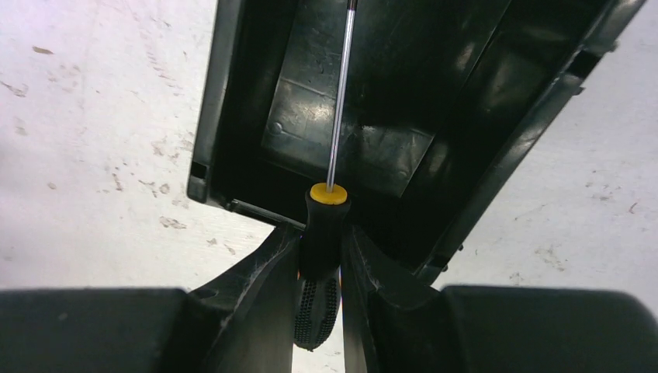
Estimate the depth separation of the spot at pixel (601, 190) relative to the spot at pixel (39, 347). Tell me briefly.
I'd say 171 millimeters.

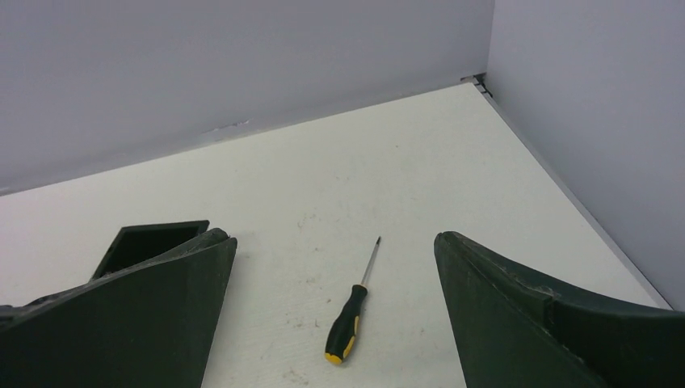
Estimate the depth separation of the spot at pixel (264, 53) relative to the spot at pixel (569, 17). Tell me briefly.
I'd say 174 millimeters.

